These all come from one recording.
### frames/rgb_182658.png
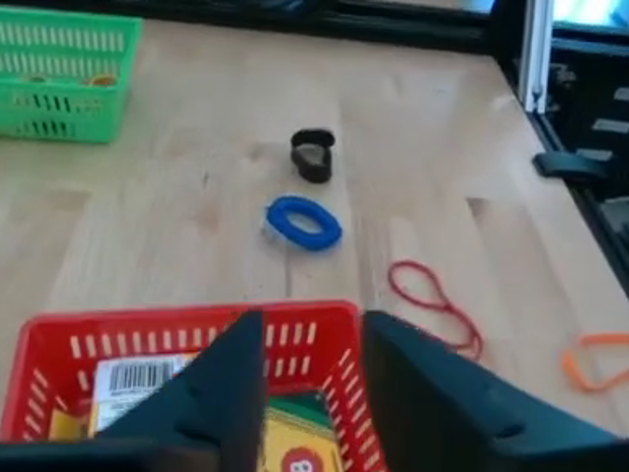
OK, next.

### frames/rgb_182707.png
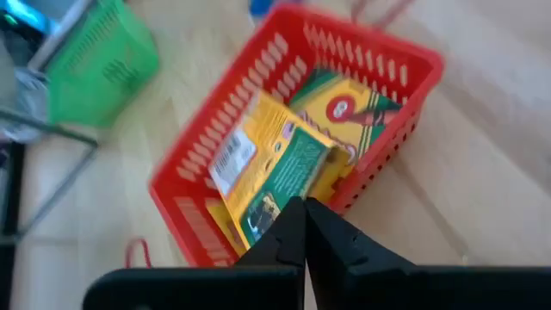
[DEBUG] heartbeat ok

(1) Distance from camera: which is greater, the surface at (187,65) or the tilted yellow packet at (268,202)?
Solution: surface at (187,65)
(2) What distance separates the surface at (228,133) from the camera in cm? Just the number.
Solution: 19.7
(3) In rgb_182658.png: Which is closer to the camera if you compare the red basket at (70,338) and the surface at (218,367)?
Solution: surface at (218,367)
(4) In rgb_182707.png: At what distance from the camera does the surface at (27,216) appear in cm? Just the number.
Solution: 41.7
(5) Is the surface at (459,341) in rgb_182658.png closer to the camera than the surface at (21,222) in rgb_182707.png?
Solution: Yep
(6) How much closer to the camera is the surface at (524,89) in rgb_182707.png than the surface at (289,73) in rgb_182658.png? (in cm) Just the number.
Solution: 37.0
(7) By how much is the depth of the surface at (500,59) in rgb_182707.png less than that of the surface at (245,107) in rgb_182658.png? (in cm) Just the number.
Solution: 30.8
